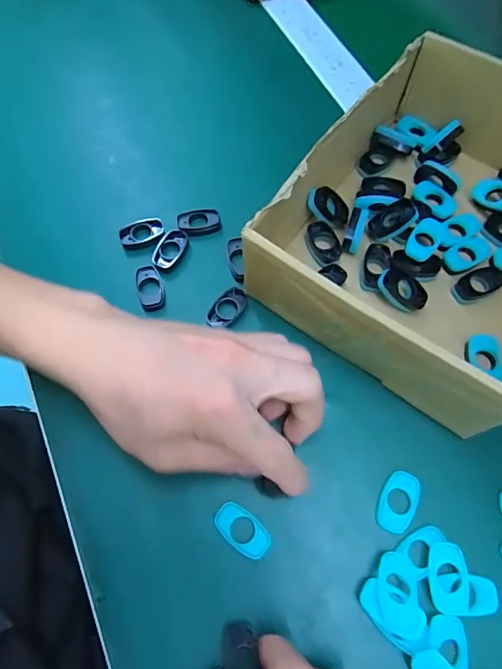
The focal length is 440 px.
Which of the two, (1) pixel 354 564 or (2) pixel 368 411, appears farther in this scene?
(2) pixel 368 411

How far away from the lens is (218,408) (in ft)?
0.64

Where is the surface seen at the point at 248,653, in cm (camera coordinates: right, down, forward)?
(-0.1, 15.9, 21.8)

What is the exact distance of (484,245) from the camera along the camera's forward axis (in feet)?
0.99

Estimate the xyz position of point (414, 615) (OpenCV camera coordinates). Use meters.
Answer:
(0.081, 0.140, 0.217)

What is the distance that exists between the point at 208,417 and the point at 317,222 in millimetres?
174

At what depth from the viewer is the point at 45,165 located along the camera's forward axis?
0.71m

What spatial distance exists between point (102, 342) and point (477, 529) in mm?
225

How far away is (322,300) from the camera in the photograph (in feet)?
0.77

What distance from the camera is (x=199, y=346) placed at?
21.0cm

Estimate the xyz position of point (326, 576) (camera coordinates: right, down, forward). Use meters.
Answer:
(0.040, 0.130, 0.235)

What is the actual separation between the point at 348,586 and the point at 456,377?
0.402 ft

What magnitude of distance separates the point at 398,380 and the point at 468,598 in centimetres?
11.5

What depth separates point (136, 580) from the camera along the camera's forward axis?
0.24 meters

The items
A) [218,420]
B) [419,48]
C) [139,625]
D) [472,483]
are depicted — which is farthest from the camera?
[419,48]

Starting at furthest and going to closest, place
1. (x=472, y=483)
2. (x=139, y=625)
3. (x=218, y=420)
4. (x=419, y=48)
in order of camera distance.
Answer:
(x=419, y=48)
(x=472, y=483)
(x=139, y=625)
(x=218, y=420)

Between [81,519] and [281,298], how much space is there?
0.567ft

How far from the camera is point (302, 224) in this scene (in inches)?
12.38

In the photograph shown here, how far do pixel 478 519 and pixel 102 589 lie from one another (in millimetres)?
209

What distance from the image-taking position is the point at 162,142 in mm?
619

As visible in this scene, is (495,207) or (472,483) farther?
(495,207)

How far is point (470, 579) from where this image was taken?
0.23 m

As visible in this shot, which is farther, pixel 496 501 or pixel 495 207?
pixel 495 207
